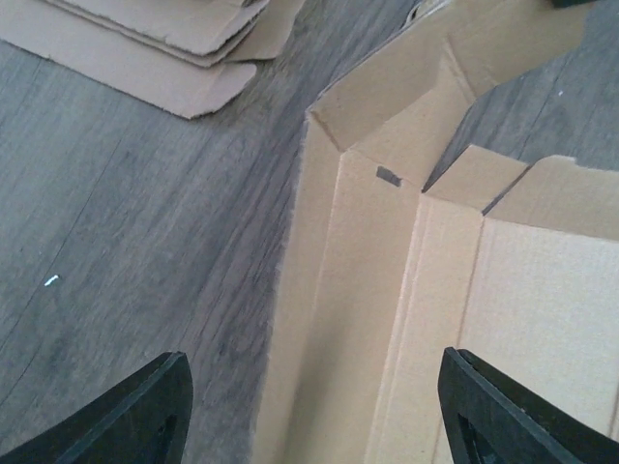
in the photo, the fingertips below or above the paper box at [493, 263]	below
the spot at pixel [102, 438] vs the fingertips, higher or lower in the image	lower
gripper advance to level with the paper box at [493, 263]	126 mm
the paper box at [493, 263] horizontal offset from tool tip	right by 107 mm
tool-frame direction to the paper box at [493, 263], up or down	down
